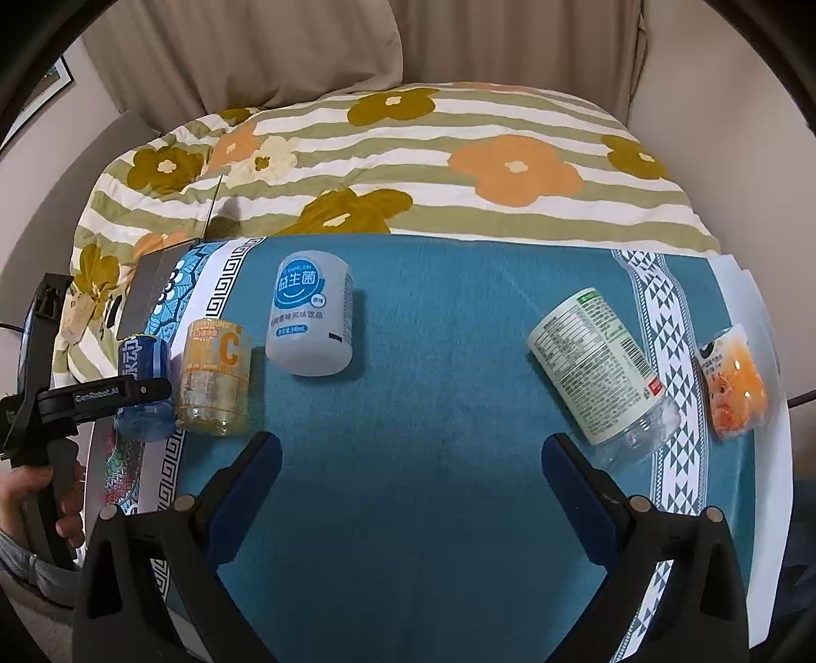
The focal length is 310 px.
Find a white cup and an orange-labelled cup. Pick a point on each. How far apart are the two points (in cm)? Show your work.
White cup: at (311, 316), depth ≈ 18.8 cm
Orange-labelled cup: at (217, 377), depth ≈ 18.9 cm
Offset in the image plane ≈ 8.3 cm
Depth offset = 18.9 - 18.8 = 0.1 cm
Straight-line distance = √(offset in the image plane² + depth offset²) = √(8.3² + 0.1²) = 8.3 cm
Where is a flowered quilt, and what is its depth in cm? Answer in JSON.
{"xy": [408, 169], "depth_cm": 60.1}
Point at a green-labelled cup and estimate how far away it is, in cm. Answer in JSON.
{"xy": [602, 367], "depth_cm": 15.2}
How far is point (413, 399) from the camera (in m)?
0.218
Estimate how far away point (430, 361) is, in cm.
22.8
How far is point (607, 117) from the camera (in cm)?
68.4
